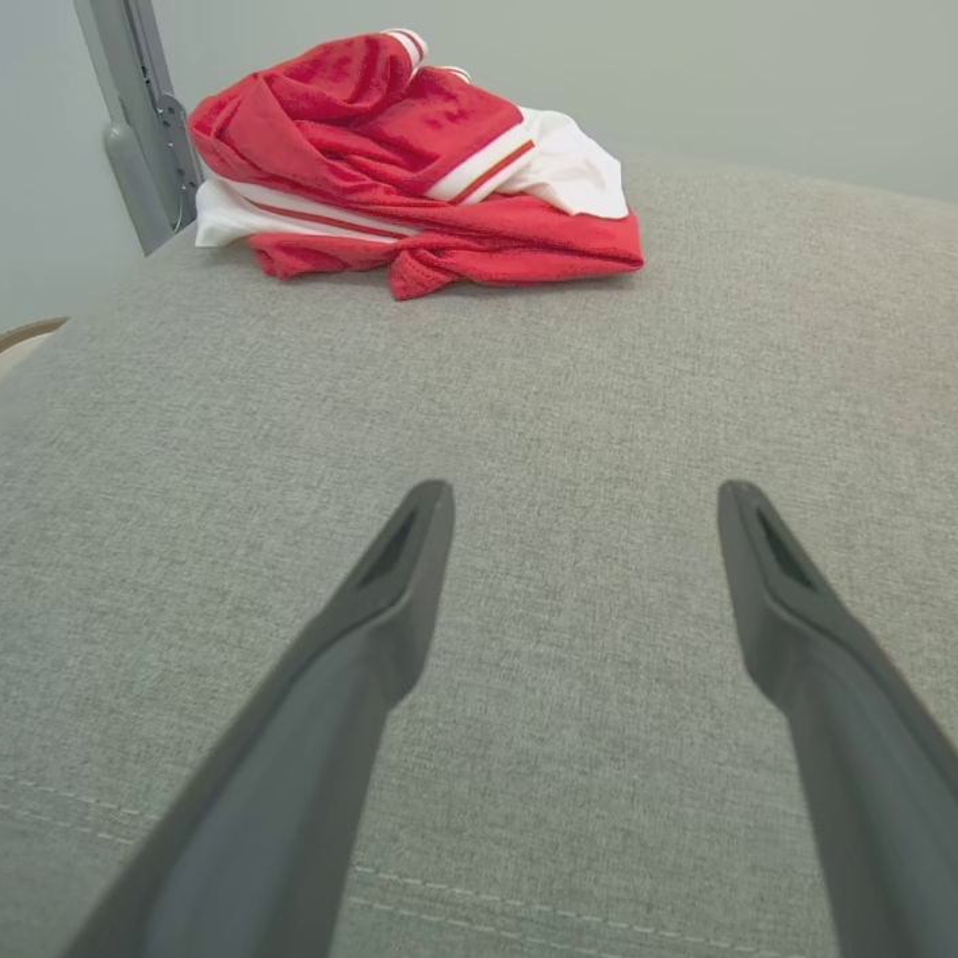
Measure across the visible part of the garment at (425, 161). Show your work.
Actual size ≈ 19.4 cm
Opposite edges: (200, 187), (592, 142)
Size in the image = √((592 − 200)² + (187 − 142)²) = 395 px
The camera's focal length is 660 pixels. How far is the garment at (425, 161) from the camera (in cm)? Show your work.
Depth = focal length × actual size / size in the image = 660 × 19.4 / 395 = 32.4 cm
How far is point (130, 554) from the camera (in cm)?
20.7
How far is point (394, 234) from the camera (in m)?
0.30
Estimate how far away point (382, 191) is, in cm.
29.3
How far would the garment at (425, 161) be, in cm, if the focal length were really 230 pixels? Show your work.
Depth = focal length × actual size / size in the image = 230 × 19.4 / 395 = 11.3 cm
